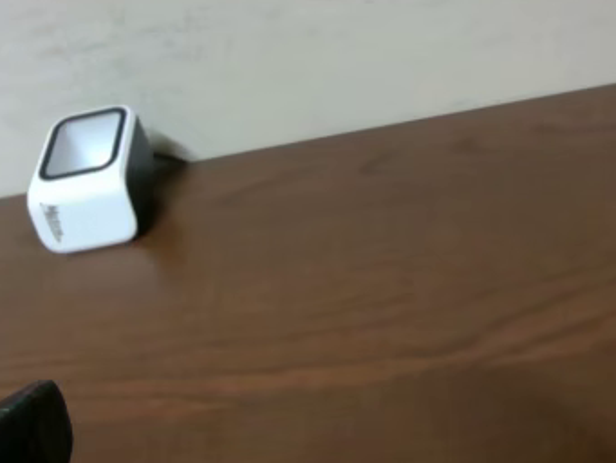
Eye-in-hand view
> Work out how far the surface at (376, 431) is from the camera's viewpoint. No need to be exact. Tell me briefly.
About 11 in.
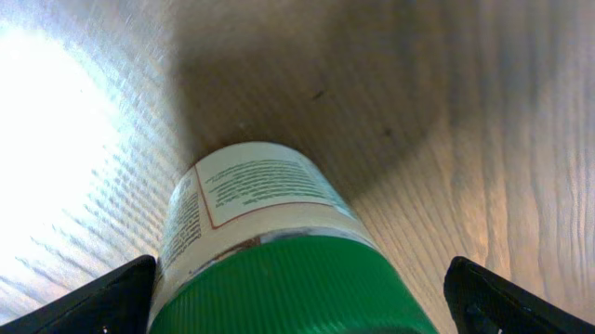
> Work out how far the surface at (156, 287) is from the camera's viewpoint. No need to be exact. Tell me briefly.
About 3 in.
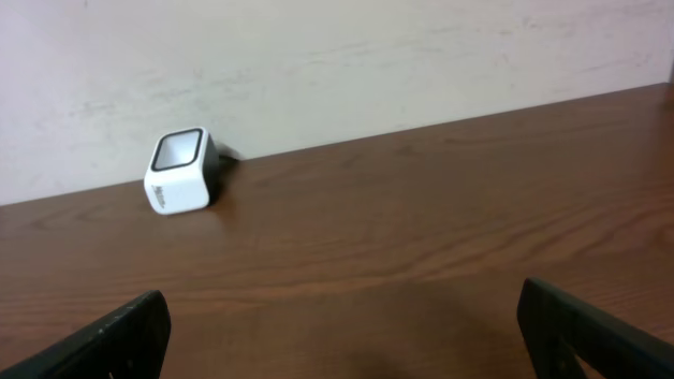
> Work out how far the surface at (532, 158) is from the camera's viewpoint. No need to be exact. Tell me briefly.
About 18 in.
